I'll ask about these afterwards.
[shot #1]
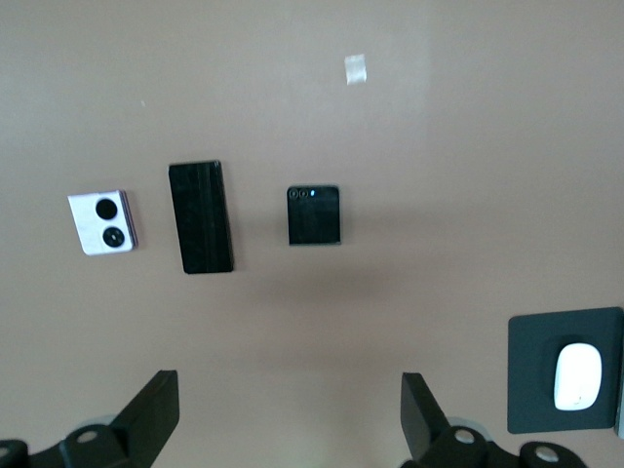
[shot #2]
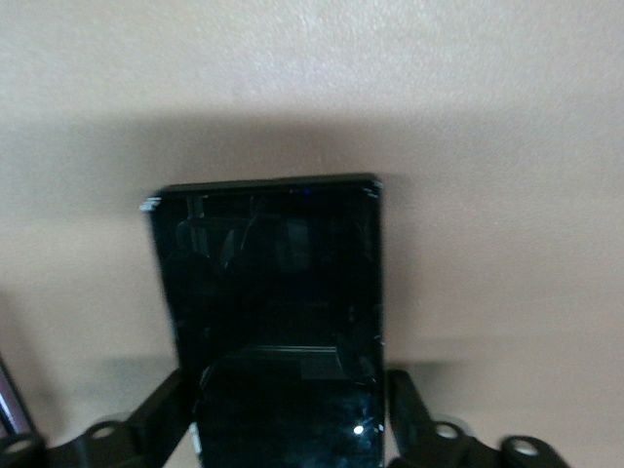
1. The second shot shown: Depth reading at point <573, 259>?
125mm.
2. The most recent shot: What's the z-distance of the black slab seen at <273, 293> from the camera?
118mm.
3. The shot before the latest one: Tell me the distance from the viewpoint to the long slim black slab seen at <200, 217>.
524mm.
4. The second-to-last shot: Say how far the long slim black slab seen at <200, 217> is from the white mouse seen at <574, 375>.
584mm.
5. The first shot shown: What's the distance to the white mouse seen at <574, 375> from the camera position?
546mm.
